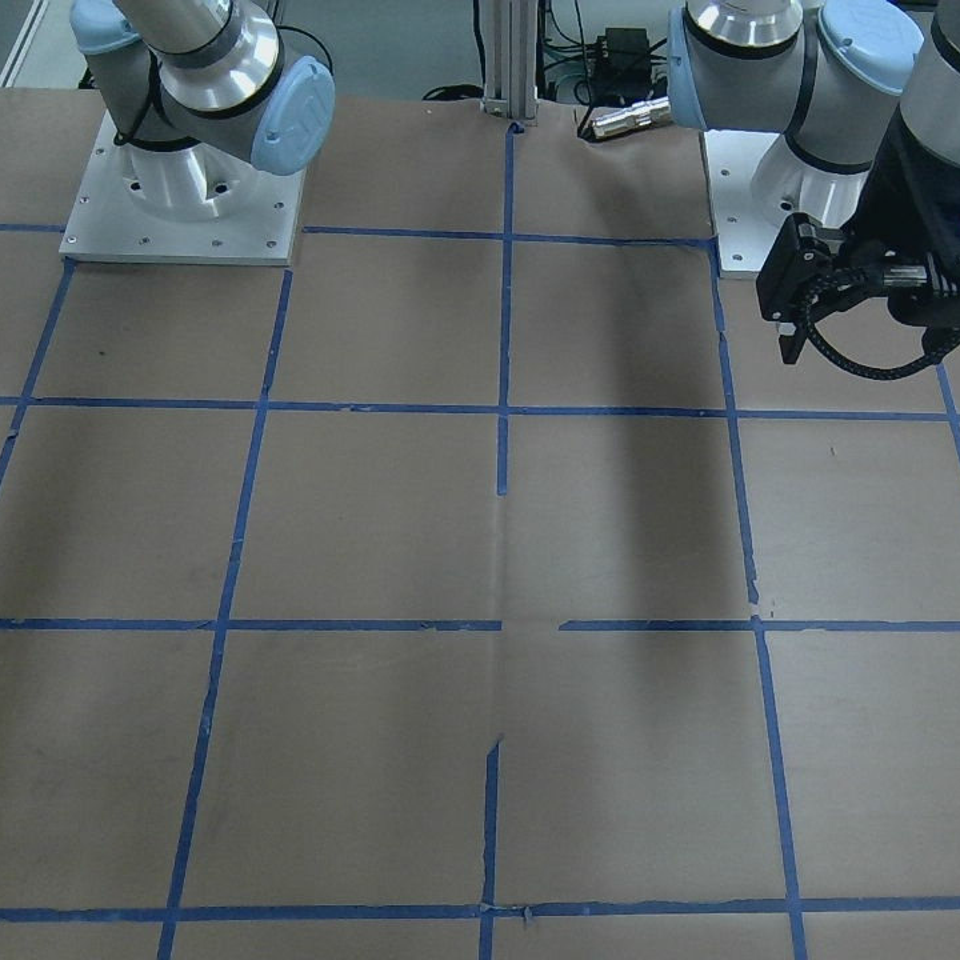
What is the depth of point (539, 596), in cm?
86.8
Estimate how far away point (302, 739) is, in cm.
79.6
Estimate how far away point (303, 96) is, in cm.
88.0
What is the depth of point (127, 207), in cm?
107.2
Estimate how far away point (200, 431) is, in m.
0.942
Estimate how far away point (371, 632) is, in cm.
84.1
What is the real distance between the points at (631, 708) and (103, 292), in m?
0.735
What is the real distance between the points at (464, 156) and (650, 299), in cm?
31.6
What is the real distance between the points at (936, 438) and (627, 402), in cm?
32.9
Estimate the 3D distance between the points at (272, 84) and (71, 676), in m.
0.562
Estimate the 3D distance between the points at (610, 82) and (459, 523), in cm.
170.9
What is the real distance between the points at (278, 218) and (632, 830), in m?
0.781
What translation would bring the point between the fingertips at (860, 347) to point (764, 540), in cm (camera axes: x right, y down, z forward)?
0.7, 14.0, 32.6
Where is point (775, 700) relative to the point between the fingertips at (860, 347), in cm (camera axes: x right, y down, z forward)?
0.1, 27.8, 25.0
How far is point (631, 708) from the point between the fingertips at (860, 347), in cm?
39.4
